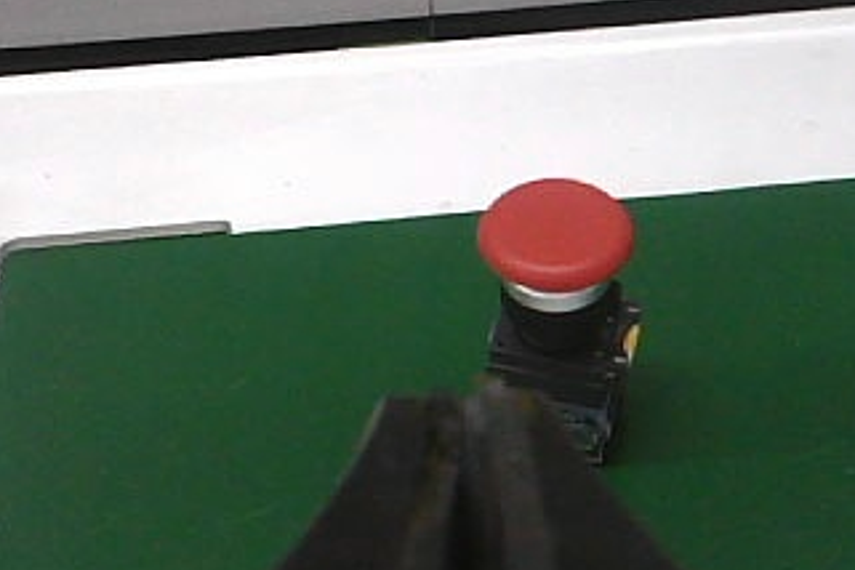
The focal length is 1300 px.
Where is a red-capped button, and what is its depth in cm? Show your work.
Pixel: (555, 238)
Edges: (478, 235), (632, 235)
Span in the image = 632 - 478 = 154 px
True span ≈ 3.8 cm
Distance from the camera = focal length × true span / span in the image = 1300 × 3.8 / 154 = 32.1 cm
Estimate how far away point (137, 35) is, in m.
0.625
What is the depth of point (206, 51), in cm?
63.1
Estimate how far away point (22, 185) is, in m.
0.564
